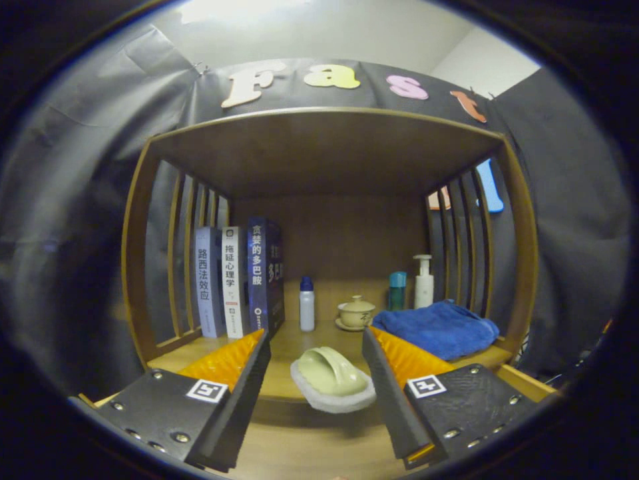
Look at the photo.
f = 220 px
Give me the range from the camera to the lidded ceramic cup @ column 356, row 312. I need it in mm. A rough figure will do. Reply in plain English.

It's 407 mm away.

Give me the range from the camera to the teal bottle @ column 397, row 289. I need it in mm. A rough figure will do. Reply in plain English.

The teal bottle @ column 397, row 289 sits about 445 mm away.

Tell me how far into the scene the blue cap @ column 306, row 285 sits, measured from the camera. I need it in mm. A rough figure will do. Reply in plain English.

Somewhere near 442 mm.

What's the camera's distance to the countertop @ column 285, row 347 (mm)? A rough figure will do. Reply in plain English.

I'd say 335 mm.

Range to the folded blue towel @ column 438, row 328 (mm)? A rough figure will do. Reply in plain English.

Around 263 mm.

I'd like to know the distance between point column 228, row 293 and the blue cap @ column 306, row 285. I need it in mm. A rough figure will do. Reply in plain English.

It's about 160 mm.

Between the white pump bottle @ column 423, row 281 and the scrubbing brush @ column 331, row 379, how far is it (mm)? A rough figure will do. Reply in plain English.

About 353 mm.

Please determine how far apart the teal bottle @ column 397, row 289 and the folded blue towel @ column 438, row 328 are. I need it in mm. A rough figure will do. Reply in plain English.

Around 183 mm.

